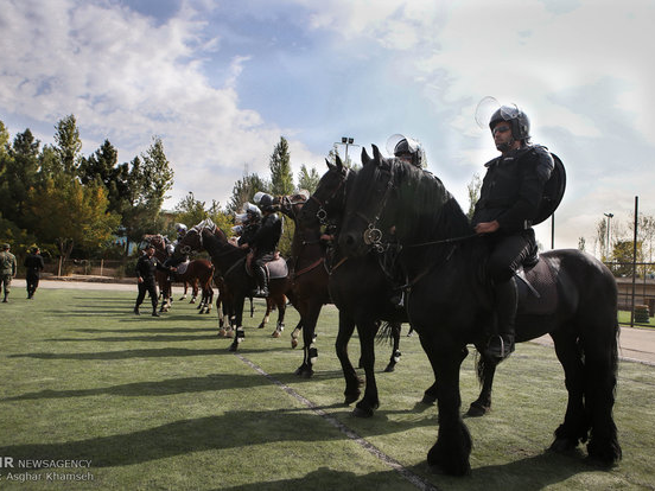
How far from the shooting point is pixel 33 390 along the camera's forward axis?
222 inches

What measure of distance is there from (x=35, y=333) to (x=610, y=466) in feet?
36.6

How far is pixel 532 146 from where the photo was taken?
4.03 m

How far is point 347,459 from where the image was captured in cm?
395

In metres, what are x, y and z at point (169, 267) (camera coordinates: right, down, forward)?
(-5.45, 0.76, 15.22)

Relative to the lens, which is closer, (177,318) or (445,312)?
(445,312)

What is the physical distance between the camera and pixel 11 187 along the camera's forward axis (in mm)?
44762

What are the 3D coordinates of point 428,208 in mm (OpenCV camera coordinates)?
(928, -342, 4053)

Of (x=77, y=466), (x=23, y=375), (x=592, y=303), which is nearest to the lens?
(x=77, y=466)

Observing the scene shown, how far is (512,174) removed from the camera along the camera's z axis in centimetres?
402

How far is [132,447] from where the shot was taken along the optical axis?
3.99 metres

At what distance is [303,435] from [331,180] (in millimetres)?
3578

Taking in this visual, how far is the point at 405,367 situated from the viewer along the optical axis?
27.4ft

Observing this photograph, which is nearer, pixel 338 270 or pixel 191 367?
pixel 338 270

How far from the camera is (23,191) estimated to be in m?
44.8

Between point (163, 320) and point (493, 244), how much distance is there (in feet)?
41.4

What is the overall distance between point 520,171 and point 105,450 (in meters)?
4.45

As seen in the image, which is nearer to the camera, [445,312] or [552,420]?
[445,312]

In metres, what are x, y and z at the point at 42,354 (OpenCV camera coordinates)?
(-5.18, 1.97, 8.03)

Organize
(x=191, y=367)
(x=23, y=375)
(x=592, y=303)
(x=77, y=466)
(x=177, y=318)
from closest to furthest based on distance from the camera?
(x=77, y=466) < (x=592, y=303) < (x=23, y=375) < (x=191, y=367) < (x=177, y=318)

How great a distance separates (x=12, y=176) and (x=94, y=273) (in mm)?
14013

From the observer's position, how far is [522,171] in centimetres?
396

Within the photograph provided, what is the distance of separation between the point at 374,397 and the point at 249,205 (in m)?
6.73
